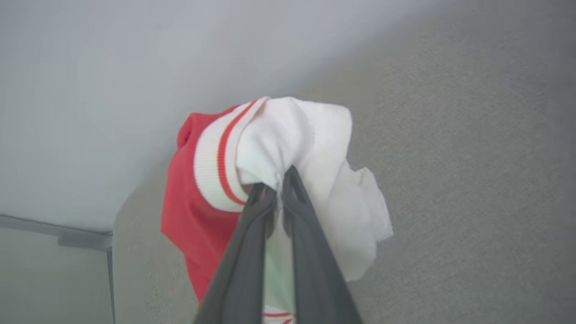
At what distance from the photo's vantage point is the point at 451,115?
1.019 feet

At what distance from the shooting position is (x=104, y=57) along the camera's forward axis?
362 millimetres

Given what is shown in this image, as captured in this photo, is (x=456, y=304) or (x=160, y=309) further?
(x=160, y=309)

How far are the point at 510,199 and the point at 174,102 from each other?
588mm

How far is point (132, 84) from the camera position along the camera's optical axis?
0.415m

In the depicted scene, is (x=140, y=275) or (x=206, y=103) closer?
(x=140, y=275)

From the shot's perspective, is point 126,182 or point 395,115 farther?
point 126,182

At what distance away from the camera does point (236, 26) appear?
0.415 meters

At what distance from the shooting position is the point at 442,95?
330 mm

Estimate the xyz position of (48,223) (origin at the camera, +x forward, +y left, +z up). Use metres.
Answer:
(0.596, 0.682, -0.194)

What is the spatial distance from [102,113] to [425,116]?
585 millimetres

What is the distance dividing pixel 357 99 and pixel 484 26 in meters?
0.284

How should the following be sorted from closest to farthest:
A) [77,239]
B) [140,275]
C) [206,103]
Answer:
[140,275]
[206,103]
[77,239]

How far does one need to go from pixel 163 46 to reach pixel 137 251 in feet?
1.160

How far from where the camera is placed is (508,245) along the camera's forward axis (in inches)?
9.16

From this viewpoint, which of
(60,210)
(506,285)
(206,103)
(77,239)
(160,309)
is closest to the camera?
(506,285)

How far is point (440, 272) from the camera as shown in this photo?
0.237 m

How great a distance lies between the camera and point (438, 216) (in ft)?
0.848

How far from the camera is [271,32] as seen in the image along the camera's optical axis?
451 millimetres

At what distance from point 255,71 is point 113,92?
0.941ft

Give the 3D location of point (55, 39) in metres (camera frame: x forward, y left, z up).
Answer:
(0.314, 0.352, 0.179)

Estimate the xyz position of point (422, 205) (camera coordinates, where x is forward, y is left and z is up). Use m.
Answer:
(0.268, -0.168, -0.060)

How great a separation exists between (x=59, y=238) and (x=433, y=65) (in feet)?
3.364
